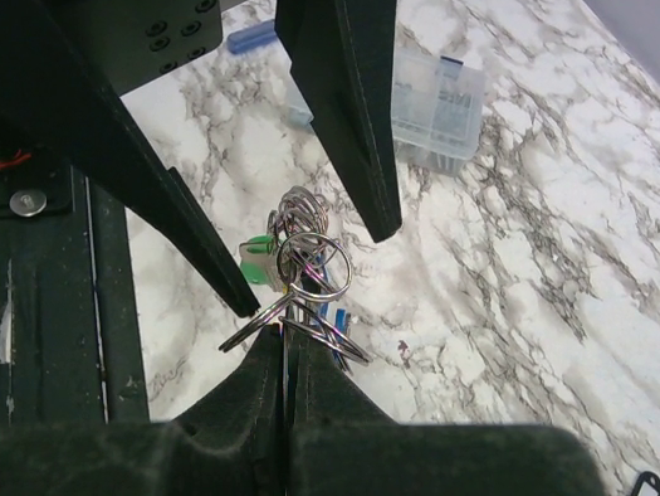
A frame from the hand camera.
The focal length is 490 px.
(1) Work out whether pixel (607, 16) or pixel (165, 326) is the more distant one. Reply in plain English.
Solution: Between pixel (607, 16) and pixel (165, 326), the one lying at greater depth is pixel (607, 16).
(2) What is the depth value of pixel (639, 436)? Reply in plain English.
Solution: Pixel (639, 436) has a depth from the camera of 40.7 cm.
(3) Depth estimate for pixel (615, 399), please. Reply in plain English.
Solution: Pixel (615, 399) appears at a camera distance of 42.2 cm.
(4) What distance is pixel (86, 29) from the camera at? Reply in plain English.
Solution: From where the picture was taken, pixel (86, 29) is about 11.7 cm away.
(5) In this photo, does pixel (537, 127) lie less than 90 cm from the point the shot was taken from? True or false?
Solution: true
